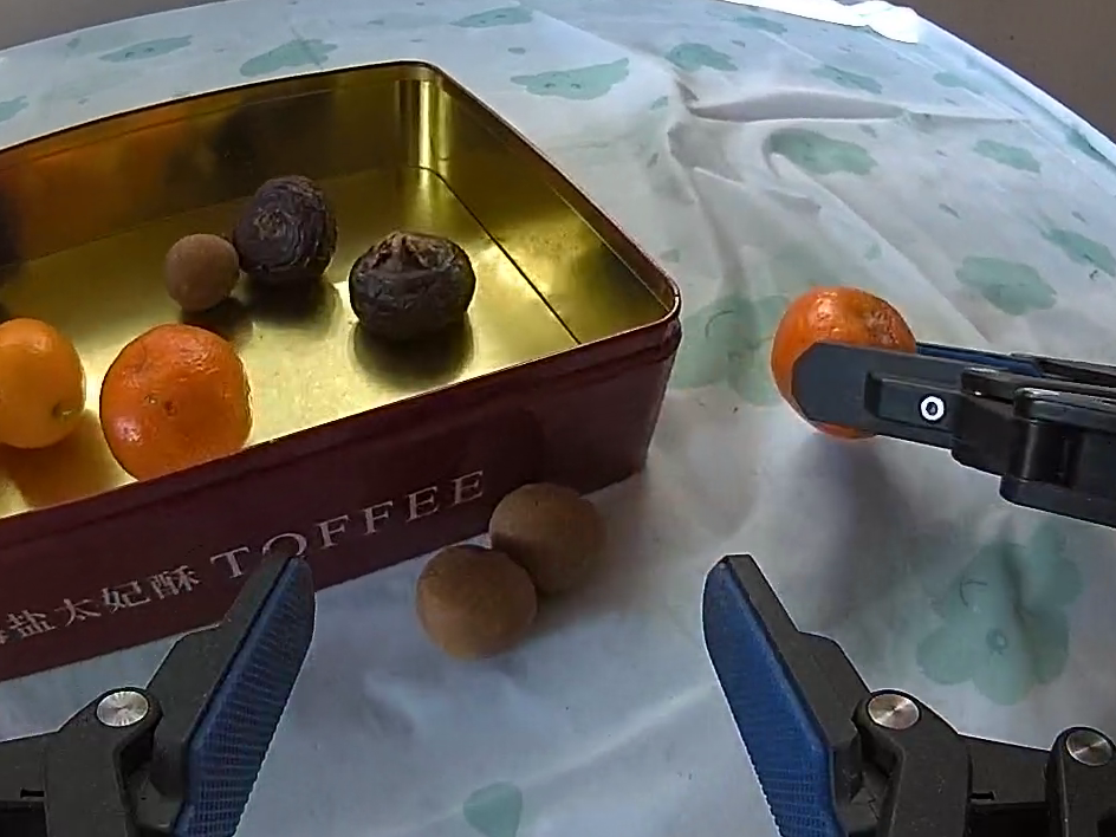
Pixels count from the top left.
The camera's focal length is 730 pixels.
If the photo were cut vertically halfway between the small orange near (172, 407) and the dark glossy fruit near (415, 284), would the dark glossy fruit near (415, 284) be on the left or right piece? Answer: right
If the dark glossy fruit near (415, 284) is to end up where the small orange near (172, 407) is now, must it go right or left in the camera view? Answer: left
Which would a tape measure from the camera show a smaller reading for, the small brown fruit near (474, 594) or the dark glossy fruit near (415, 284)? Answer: the small brown fruit
